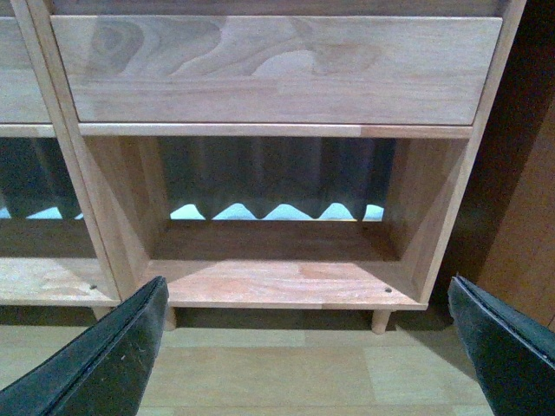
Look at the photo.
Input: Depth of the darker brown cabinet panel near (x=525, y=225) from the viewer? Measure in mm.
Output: 548 mm.
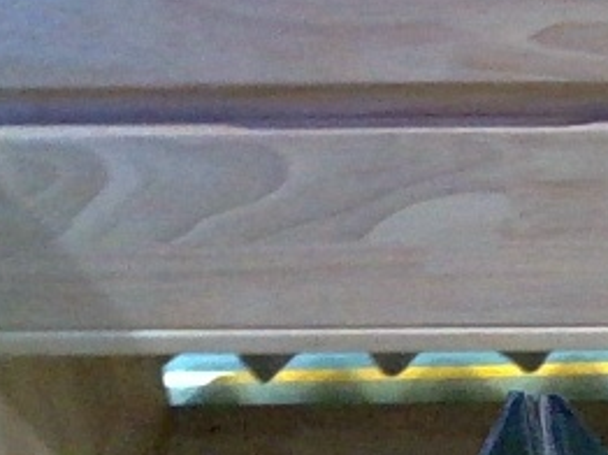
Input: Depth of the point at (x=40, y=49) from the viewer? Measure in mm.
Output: 471 mm.
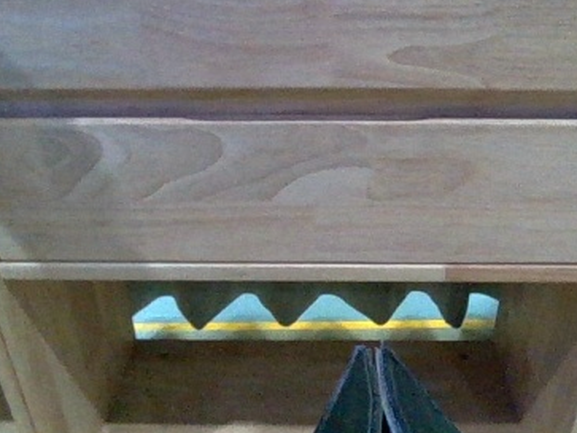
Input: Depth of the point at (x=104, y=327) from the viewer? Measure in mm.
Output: 855 mm.
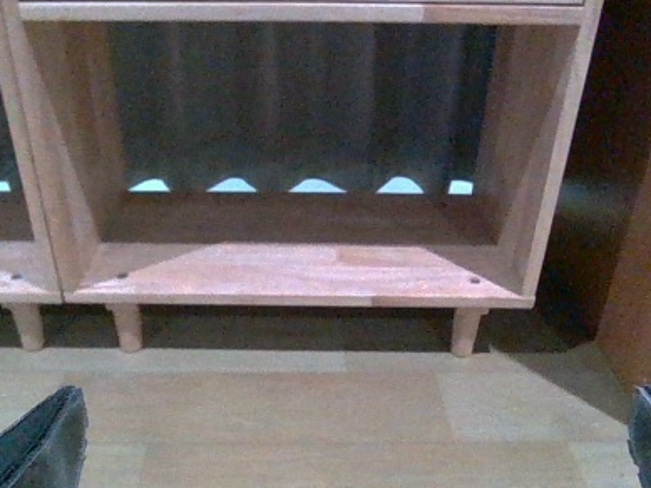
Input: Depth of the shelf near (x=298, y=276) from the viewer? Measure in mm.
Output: 888 mm.
